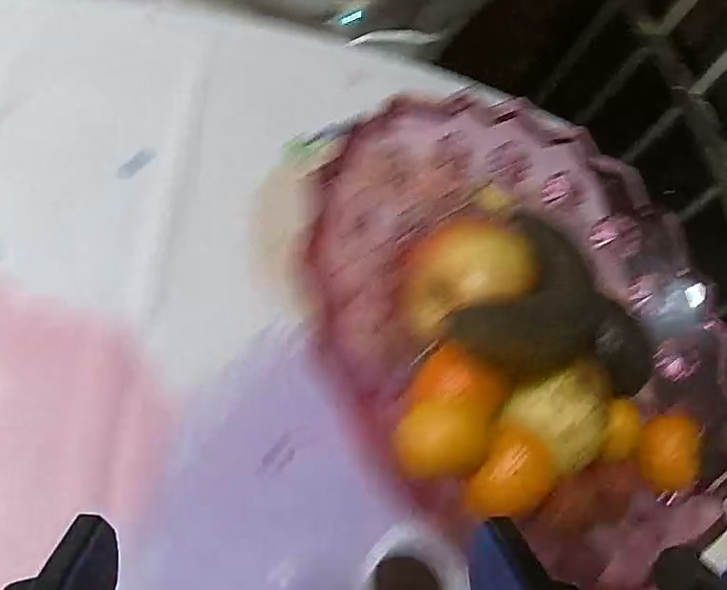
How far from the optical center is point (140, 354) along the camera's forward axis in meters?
0.250

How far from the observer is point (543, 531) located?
230 mm

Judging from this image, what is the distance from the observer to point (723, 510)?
248 millimetres

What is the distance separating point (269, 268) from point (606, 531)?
211 millimetres

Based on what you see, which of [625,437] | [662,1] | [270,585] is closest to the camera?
[270,585]

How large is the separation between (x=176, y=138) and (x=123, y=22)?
0.122m

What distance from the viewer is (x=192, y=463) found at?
235 mm

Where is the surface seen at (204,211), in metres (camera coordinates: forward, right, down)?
(0.301, -0.082, -0.045)

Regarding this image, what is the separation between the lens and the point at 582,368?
0.850ft

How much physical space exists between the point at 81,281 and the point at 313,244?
117mm

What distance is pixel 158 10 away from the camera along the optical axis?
1.224 ft

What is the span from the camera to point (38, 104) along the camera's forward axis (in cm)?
29.7

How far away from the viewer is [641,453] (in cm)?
26.9

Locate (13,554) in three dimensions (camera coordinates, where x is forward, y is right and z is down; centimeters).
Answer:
(18.7, -13.8, 10.0)

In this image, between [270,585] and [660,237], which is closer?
[270,585]

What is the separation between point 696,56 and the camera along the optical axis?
54.2cm

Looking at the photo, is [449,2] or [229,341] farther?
[449,2]

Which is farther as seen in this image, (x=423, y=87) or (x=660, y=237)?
(x=423, y=87)

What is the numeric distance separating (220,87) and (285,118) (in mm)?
47

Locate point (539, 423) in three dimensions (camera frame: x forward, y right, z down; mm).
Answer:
(244, 77, 54)

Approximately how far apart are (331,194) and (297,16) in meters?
0.264

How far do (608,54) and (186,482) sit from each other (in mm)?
736

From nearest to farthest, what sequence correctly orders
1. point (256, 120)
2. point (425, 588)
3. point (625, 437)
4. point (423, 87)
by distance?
point (425, 588)
point (625, 437)
point (256, 120)
point (423, 87)
